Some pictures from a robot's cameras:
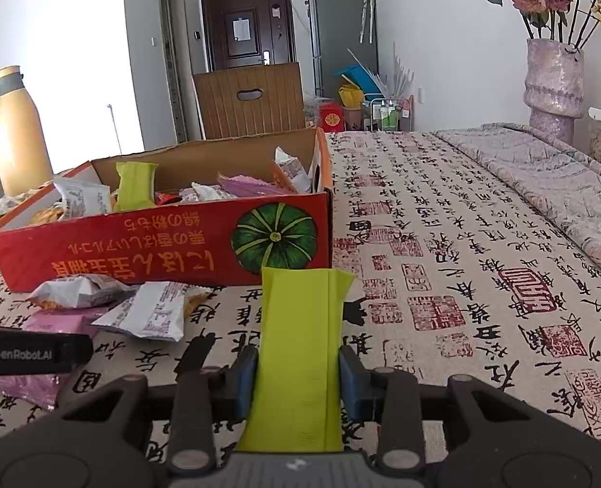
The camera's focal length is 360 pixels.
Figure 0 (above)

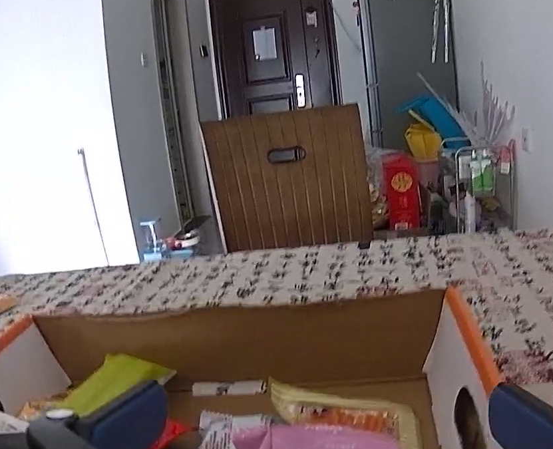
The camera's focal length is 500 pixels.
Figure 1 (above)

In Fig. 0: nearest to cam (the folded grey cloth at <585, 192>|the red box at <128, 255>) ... red box
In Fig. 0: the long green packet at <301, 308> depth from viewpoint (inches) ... 5.6
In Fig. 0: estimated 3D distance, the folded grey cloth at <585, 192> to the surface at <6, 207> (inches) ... 36.6
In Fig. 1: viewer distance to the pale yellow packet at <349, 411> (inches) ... 10.8
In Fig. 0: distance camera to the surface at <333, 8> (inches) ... 101.1
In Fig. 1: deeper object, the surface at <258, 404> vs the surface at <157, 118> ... surface at <157, 118>
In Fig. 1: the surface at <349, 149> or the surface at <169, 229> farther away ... surface at <169, 229>
